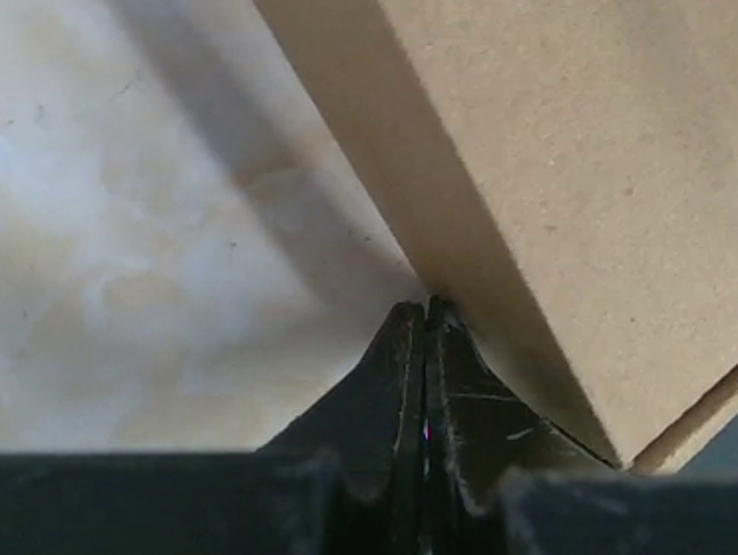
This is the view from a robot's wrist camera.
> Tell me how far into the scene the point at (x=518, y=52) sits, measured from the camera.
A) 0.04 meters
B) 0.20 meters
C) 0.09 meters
C
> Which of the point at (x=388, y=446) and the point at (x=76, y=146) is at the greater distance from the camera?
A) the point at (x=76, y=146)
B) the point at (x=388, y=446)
A
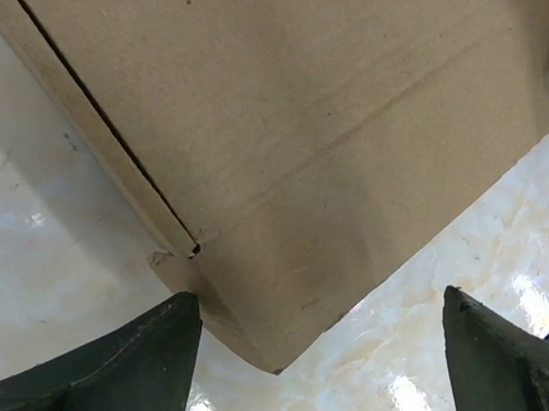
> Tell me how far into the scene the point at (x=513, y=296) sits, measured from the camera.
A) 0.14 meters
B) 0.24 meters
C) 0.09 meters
B
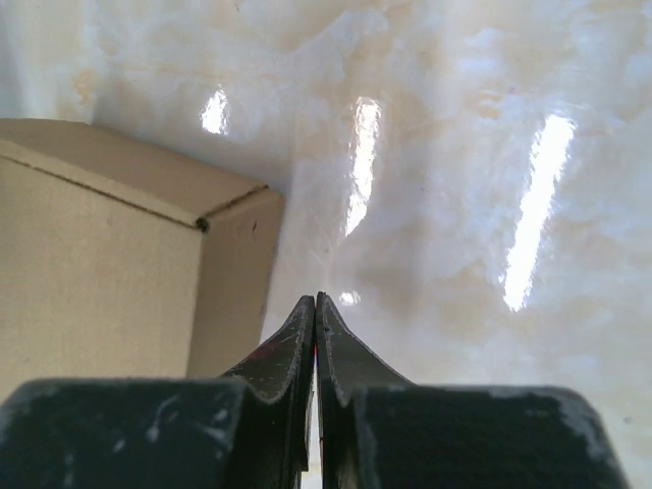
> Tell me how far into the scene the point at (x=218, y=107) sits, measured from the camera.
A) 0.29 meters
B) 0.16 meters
B
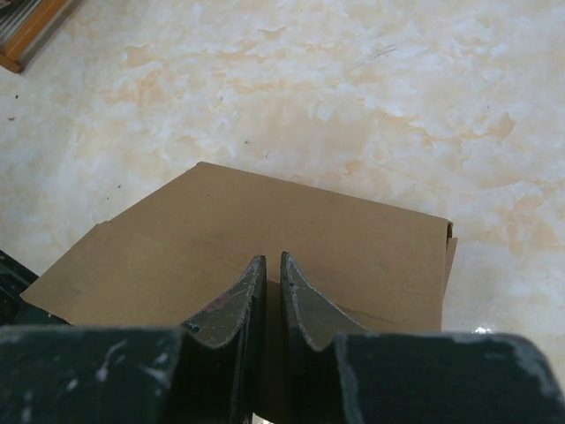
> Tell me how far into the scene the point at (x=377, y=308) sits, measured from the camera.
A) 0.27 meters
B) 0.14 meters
B
